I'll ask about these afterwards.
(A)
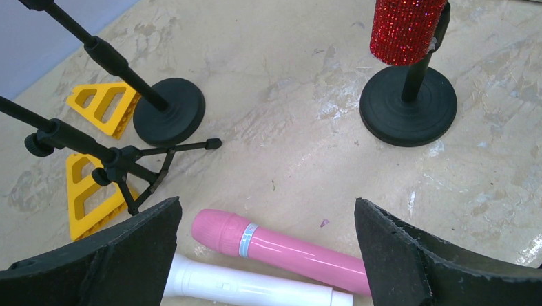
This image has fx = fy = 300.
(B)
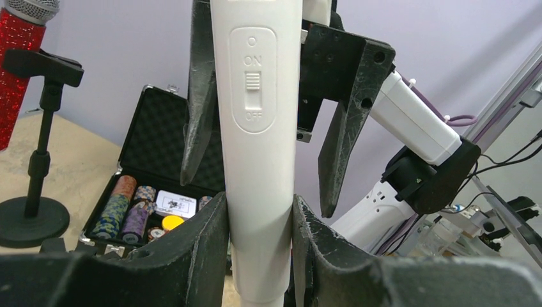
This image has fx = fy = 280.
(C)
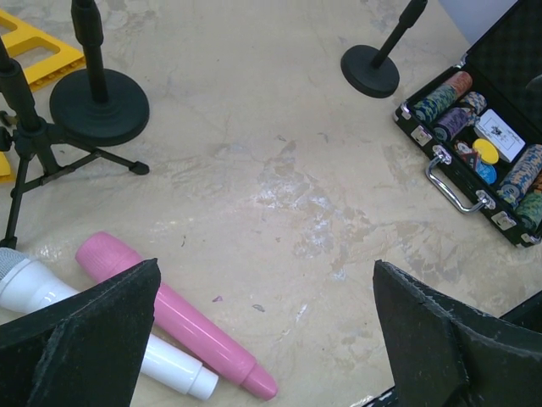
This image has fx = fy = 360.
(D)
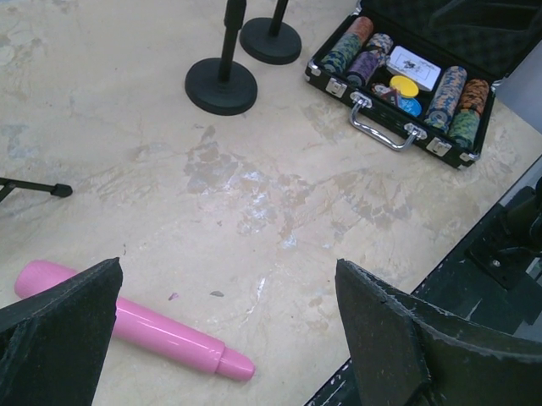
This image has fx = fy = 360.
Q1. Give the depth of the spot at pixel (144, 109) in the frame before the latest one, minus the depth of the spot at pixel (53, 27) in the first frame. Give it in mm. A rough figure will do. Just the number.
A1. -85

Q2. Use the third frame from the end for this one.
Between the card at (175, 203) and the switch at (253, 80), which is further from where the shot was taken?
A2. card

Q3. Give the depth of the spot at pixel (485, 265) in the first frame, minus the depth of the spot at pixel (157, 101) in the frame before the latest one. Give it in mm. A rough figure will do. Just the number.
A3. -422

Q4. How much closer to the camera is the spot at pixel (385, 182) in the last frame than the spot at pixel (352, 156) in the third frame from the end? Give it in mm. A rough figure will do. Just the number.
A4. 185

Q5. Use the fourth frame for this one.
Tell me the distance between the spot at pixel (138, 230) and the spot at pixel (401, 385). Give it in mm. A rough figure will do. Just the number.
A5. 368

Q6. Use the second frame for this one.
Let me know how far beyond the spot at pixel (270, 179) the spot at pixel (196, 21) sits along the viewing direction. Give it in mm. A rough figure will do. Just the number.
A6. 65

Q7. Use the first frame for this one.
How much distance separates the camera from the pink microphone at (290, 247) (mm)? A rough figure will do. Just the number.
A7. 297

